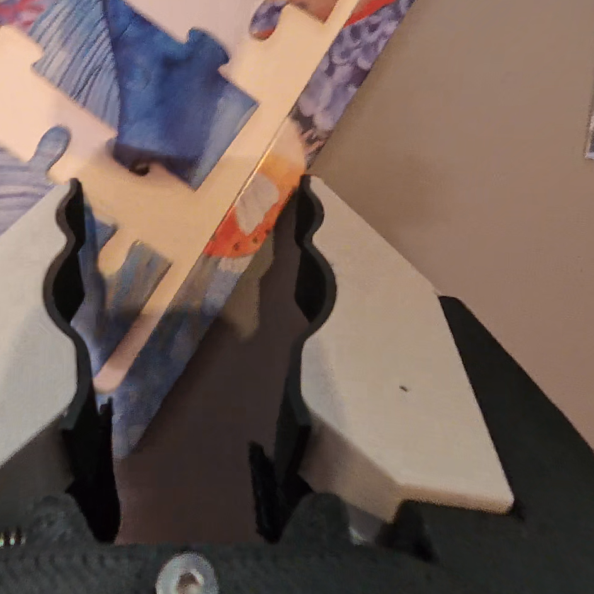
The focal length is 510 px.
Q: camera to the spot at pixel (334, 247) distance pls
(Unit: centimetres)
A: 10.7 cm
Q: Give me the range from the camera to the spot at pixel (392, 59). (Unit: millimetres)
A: 164 mm
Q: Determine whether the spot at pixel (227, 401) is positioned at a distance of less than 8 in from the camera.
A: yes
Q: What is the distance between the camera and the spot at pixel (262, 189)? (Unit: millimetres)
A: 159 mm
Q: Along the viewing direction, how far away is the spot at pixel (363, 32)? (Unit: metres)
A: 0.160 m
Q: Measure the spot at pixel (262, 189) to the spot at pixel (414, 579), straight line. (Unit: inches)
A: 4.8 in
